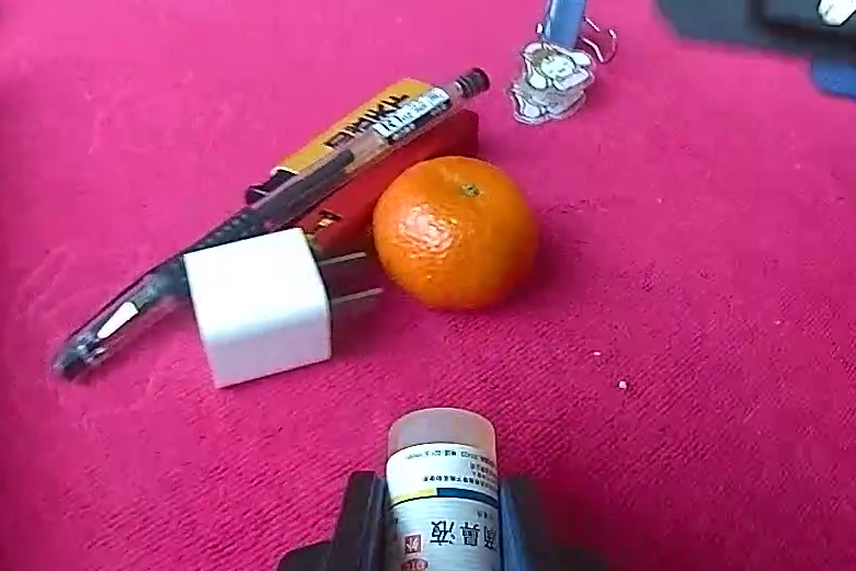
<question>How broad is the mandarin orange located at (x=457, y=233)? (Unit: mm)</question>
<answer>39</answer>
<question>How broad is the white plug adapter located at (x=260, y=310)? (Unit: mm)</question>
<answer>30</answer>
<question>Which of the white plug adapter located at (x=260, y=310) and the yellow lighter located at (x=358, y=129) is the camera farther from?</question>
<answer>yellow lighter</answer>
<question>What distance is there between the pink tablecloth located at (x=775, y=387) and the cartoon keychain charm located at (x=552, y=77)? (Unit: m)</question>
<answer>0.130</answer>
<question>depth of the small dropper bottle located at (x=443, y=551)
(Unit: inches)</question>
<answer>4.1</answer>
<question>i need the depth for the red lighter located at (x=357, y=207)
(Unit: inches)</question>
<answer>7.0</answer>
